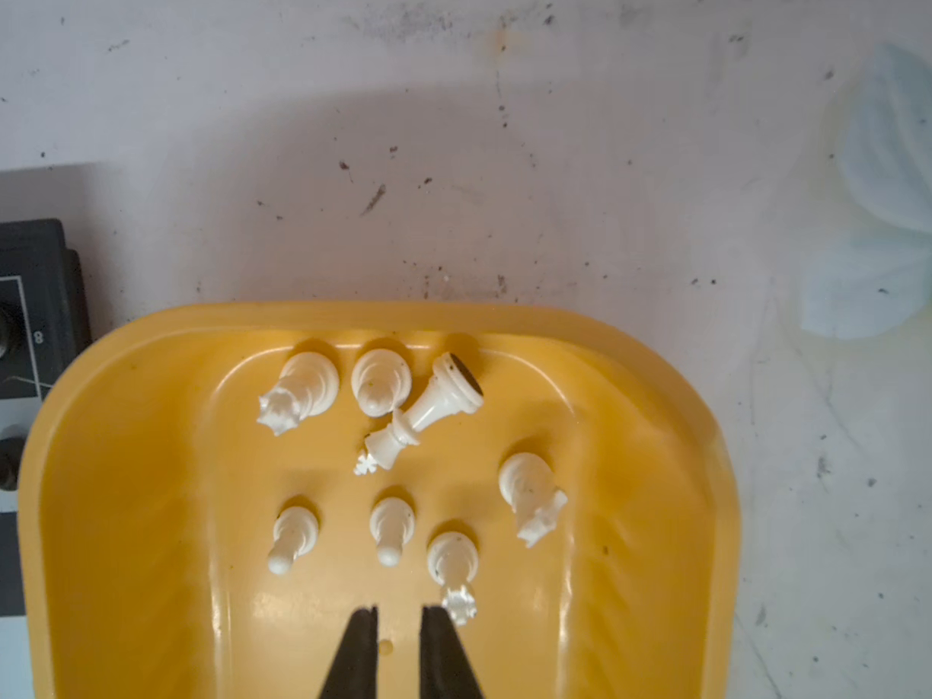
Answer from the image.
lateral move to align with the yellow tray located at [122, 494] (inches; positive means right): -3.0
the yellow tray forward offset from fingertips along the approach axis (inches): 2.0
